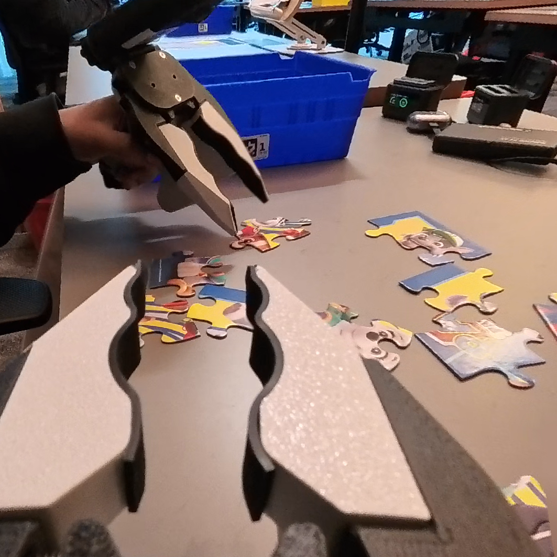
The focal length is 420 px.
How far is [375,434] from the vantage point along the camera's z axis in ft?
0.255

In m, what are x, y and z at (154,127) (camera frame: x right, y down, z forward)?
(-0.098, -0.114, 0.316)

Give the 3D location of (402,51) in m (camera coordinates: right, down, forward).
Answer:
(0.795, -1.572, 3.301)

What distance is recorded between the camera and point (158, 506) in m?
0.178

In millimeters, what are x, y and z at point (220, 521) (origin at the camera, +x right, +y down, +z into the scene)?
(-27, 107, 178)

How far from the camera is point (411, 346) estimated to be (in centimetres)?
29.1

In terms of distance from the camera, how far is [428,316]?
318 millimetres

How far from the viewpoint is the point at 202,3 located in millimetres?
285

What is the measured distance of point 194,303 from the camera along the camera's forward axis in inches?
12.19

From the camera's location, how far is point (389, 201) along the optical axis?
48.1 cm

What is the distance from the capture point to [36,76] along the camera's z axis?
178.6 cm

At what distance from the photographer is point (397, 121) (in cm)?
75.6
